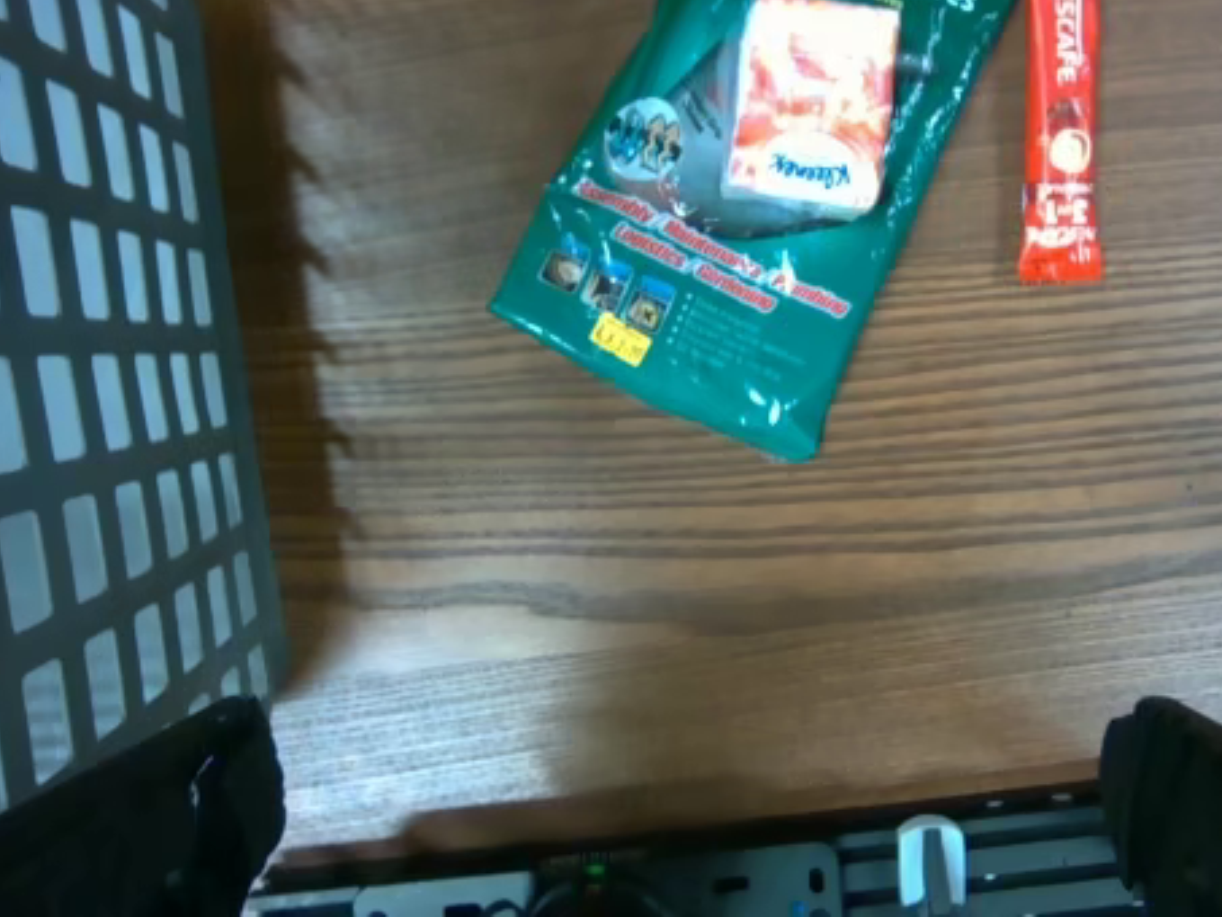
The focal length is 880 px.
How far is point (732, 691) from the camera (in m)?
0.374
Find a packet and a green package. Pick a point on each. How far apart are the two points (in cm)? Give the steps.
Packet: at (1058, 254), depth ≈ 34.4 cm
Green package: at (735, 192), depth ≈ 32.0 cm
Offset in the image plane ≈ 13.0 cm
Depth offset = 34.4 − 32.0 = 2.4 cm
Straight-line distance = √(offset in the image plane² + depth offset²) = √(13.0² + 2.4²) = 13.2 cm
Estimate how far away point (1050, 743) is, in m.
0.377
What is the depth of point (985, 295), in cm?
35.7
